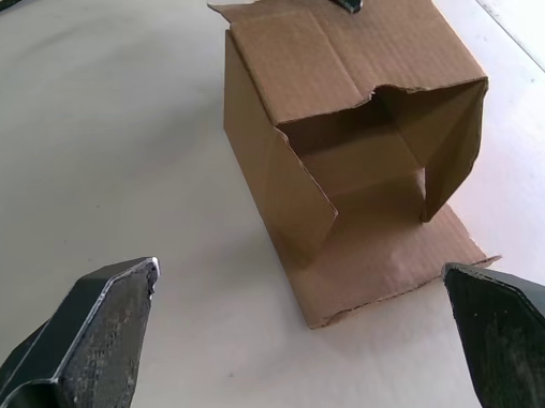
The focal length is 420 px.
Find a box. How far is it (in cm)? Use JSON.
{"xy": [325, 72], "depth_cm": 17.4}
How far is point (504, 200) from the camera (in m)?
0.24
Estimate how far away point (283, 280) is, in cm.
19.2
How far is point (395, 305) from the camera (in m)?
0.19
